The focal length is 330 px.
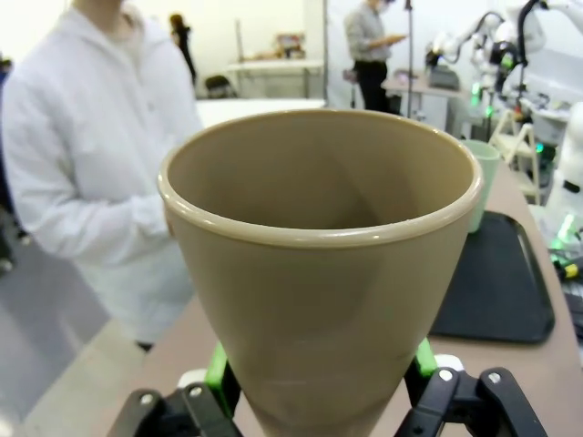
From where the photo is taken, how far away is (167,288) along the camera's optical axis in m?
0.65

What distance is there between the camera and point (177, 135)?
639mm

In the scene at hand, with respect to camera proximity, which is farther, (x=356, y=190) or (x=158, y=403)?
(x=356, y=190)

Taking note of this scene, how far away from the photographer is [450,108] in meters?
2.54

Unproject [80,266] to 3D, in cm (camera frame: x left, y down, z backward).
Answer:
(42.6, 8.6, -57.0)

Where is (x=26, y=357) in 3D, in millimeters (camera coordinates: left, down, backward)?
(1409, 711, -1245)

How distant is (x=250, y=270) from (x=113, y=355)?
1642 mm

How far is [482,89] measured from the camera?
211.6cm

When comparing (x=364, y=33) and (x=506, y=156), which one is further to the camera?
(x=364, y=33)

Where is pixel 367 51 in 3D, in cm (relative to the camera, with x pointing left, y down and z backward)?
(-55.9, -127.5, -218.7)

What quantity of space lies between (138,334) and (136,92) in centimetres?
51.8

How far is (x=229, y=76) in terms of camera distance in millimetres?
3779

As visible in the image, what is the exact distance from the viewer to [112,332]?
1.44 meters

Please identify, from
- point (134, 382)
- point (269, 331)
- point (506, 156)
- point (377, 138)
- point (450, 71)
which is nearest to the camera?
point (269, 331)

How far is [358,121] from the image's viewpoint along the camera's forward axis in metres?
0.11

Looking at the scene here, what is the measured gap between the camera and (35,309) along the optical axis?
5.077 ft

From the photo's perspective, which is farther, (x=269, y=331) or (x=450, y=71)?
(x=450, y=71)

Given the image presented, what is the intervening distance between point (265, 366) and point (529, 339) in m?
0.45

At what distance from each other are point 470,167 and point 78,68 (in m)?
0.60

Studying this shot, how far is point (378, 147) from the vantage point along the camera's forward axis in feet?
0.36

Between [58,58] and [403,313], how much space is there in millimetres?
620

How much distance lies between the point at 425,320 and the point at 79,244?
1.916 ft

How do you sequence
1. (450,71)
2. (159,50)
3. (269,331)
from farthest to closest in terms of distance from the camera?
(450,71) → (159,50) → (269,331)
